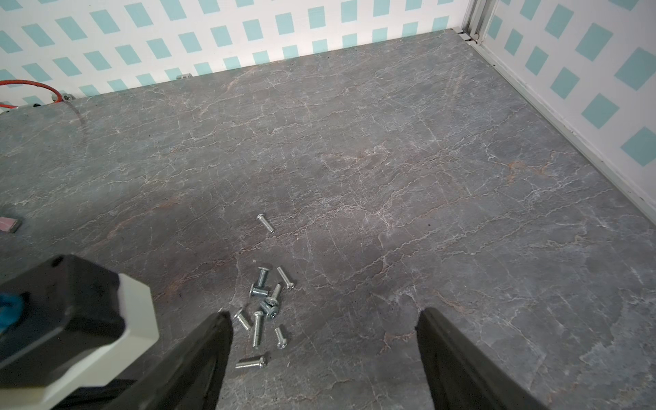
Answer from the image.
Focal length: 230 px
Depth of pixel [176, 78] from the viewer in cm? 48.6
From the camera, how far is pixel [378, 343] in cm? 17.3
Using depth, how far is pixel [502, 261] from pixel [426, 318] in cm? 15.9
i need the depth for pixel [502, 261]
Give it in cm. 19.5
